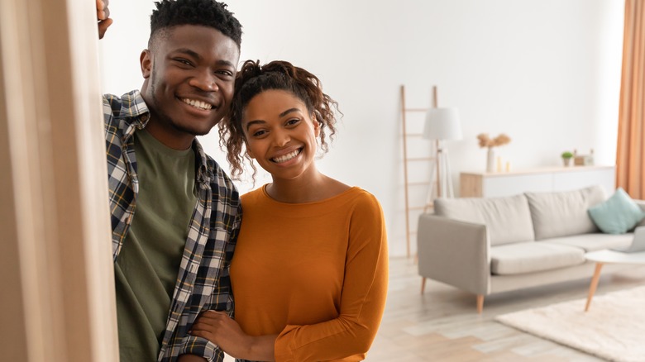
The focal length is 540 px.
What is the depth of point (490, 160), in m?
6.699
